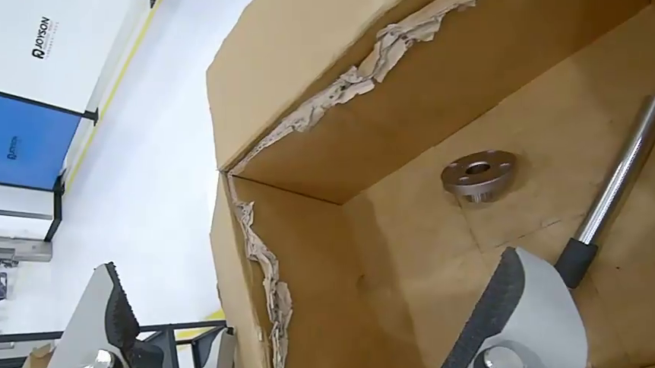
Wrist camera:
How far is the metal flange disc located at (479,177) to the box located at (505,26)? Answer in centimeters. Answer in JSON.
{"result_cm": 11}
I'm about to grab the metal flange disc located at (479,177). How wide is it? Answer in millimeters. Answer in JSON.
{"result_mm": 58}
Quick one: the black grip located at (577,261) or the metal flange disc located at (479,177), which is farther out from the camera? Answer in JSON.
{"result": "metal flange disc"}
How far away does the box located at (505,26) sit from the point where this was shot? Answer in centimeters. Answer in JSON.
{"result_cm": 23}
